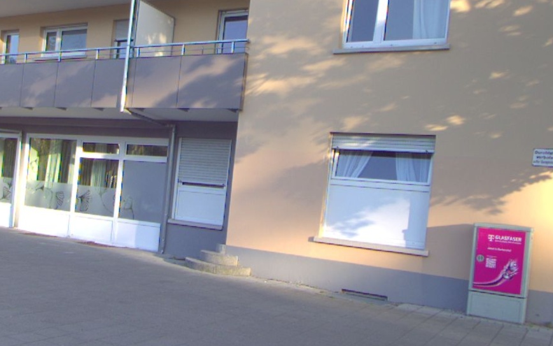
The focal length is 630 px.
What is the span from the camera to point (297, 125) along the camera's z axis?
11542 mm

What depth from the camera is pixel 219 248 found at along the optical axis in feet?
39.5

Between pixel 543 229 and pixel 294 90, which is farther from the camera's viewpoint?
pixel 294 90

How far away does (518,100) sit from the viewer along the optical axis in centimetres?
1011

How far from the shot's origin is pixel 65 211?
1588cm

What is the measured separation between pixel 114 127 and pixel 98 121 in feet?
1.42

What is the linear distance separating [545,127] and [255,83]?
486 centimetres

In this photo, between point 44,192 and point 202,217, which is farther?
point 44,192

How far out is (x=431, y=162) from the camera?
10.7 m

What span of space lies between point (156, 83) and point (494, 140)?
6420 mm

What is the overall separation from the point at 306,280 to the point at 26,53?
860cm

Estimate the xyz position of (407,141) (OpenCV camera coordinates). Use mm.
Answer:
(2092, -489, 10814)

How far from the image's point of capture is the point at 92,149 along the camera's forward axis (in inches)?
637

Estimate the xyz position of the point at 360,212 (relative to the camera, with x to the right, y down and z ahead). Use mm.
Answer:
(1388, 662, 11076)

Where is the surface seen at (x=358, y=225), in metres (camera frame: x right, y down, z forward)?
(1.36, 0.87, 11.09)

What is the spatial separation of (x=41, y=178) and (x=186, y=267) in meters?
7.28

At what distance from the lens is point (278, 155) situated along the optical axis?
1165 cm

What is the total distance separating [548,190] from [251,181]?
4.84 meters

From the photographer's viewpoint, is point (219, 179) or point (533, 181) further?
point (219, 179)

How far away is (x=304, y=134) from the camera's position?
452 inches

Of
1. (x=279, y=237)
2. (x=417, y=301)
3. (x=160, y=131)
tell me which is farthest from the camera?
(x=160, y=131)

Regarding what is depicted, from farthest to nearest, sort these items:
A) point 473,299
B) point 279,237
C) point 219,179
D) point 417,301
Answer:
point 219,179, point 279,237, point 417,301, point 473,299

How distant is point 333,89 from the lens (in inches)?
446
